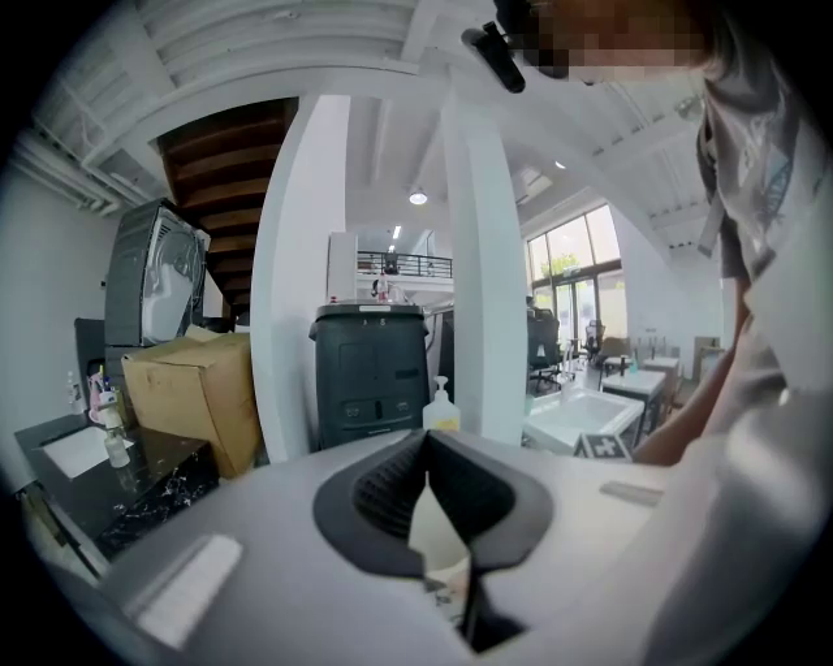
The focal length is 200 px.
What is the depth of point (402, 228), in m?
5.725
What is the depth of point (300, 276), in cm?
98.6
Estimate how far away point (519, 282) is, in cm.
70.9
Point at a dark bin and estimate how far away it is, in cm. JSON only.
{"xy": [370, 372], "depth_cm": 85.9}
